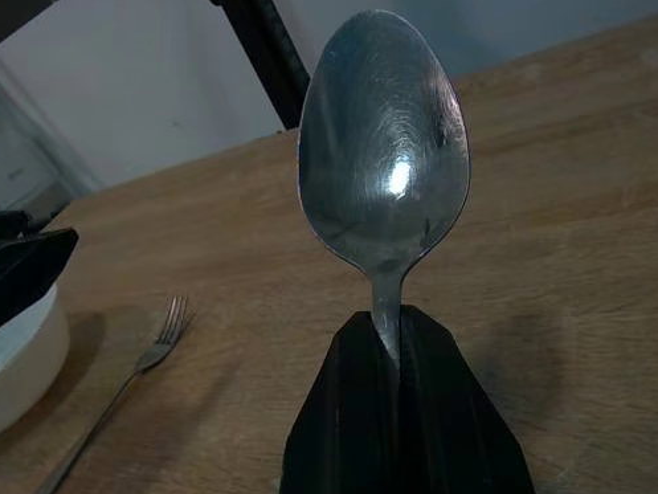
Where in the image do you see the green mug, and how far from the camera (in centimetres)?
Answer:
not in view
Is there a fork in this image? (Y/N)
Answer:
Y
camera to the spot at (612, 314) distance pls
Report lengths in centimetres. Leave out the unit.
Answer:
20.3
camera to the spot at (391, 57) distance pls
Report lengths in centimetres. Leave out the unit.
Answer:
12.4
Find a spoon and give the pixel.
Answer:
(383, 145)
